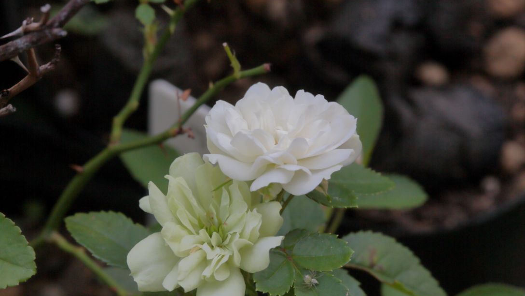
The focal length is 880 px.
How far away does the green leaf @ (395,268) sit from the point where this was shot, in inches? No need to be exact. That's 10 in.
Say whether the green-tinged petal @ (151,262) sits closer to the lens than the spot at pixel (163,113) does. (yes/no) yes
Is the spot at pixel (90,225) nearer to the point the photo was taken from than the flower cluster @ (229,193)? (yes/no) no
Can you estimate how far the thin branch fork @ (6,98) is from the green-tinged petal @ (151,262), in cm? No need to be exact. About 5 cm.
